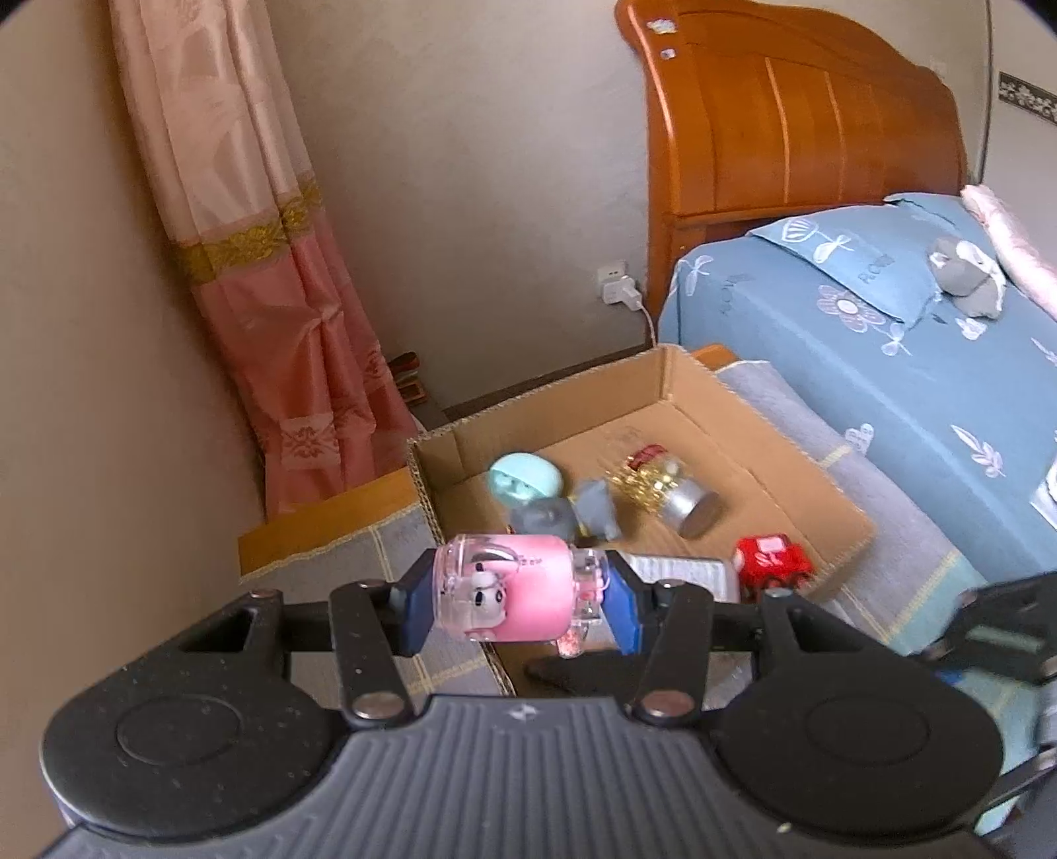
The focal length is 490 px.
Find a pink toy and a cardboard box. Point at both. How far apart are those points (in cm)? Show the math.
Pink toy: at (497, 585), depth ≈ 12.5 cm
Cardboard box: at (585, 421), depth ≈ 42.8 cm
Difference across the image ≈ 8.2 cm
Depth difference = 42.8 − 12.5 = 30.3 cm
Total distance = √(difference across the image² + depth difference²) = √(8.2² + 30.3²) = 31.4 cm
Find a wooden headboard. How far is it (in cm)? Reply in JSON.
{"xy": [776, 112], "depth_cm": 84.3}
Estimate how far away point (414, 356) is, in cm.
105.9
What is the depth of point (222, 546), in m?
0.471
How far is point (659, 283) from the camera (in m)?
1.056
